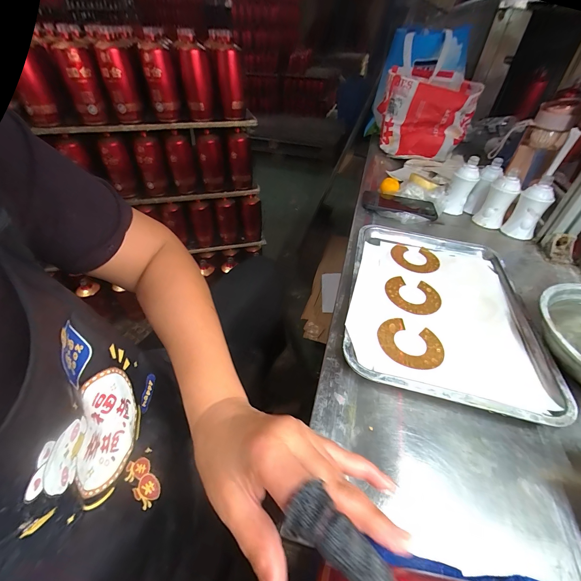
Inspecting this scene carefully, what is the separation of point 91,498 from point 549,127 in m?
0.882

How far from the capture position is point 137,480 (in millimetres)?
241

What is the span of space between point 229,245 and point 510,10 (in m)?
1.325

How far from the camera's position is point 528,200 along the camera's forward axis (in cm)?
59.1

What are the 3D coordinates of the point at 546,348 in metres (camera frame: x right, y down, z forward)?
(0.333, 0.075, 0.382)

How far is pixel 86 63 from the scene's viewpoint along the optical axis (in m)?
0.805

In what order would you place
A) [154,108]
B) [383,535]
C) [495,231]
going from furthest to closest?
[154,108] → [495,231] → [383,535]

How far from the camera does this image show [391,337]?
39.2 cm

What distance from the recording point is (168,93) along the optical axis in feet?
2.937

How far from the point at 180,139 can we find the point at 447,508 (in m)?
1.107

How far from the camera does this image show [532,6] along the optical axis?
103.0 cm

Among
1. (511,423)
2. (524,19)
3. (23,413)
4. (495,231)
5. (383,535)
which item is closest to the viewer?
(23,413)

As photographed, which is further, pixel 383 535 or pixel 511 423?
pixel 511 423

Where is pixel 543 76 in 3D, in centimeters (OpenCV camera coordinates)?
(105.5, -89.4, 122.5)

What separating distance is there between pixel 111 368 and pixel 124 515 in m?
0.108

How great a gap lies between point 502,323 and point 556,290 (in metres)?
0.090

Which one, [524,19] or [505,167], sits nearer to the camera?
[505,167]

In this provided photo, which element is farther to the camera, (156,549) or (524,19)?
(524,19)

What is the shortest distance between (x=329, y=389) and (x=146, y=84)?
991 mm

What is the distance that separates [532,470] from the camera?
0.953 ft

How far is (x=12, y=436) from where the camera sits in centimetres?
12.6

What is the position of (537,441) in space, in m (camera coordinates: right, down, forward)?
(0.262, 0.160, 0.311)

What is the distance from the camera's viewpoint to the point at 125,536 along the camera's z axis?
0.207 m
